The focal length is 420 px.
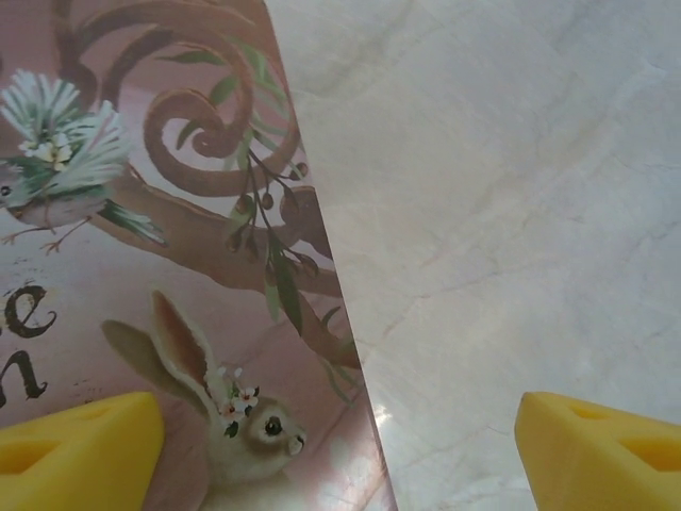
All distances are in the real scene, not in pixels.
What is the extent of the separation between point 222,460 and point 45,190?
72 mm

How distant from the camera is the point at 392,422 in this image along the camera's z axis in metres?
0.21

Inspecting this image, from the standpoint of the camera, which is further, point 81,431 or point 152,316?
point 152,316

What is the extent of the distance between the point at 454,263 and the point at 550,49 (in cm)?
17.5

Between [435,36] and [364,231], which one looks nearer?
[364,231]

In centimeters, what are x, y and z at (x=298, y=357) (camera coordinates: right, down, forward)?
(-0.9, 2.6, 10.8)

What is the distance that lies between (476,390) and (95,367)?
20.3cm

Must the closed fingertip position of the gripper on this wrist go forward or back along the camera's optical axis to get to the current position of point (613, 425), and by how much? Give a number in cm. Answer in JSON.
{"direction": "back", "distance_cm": 2.0}

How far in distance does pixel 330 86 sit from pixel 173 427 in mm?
178

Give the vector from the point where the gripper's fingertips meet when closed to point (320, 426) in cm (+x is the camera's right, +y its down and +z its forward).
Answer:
(-0.4, 0.9, 1.5)

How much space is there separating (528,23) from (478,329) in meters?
0.21

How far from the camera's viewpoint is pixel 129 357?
0.300 feet

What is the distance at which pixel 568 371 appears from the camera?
0.870 ft

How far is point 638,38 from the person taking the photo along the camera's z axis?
1.075 ft

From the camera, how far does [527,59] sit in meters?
0.28

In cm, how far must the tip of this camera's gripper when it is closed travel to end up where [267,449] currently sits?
2.3

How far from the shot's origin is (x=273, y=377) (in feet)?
0.34

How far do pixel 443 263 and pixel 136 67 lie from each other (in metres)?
0.18

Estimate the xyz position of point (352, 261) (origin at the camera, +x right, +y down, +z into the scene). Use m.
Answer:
(0.009, 0.002, 0.211)

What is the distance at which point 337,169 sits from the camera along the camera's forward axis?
0.21 m

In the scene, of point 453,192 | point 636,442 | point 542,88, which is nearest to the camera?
point 636,442

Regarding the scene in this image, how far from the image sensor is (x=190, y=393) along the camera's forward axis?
96 mm

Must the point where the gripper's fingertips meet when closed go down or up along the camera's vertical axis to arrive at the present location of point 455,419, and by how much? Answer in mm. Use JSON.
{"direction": "down", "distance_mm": 54}

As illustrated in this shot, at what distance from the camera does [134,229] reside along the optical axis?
0.10 m

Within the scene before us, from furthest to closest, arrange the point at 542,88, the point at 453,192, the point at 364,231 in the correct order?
the point at 542,88, the point at 453,192, the point at 364,231

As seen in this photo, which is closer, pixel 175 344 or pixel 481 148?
pixel 175 344

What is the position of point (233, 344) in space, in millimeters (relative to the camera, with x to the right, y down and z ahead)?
(-24, 21, 101)
